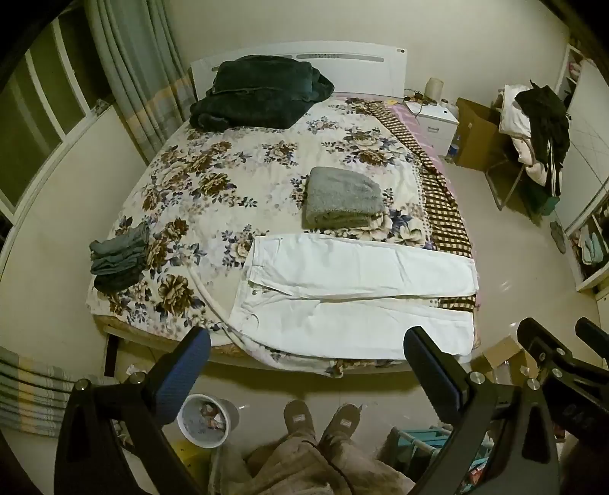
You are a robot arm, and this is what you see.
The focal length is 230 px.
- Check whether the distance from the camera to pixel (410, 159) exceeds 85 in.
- Nope.
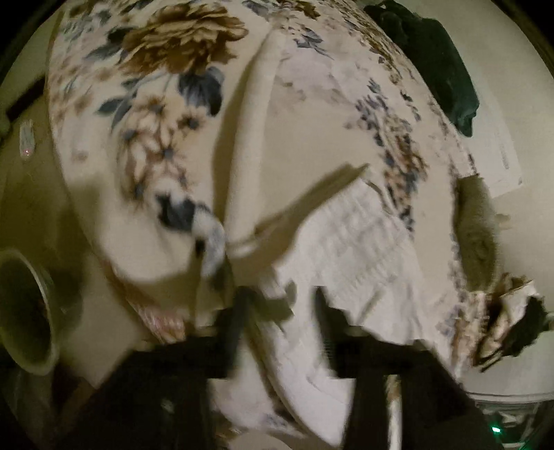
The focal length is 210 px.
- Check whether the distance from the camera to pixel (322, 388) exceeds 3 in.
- Yep.
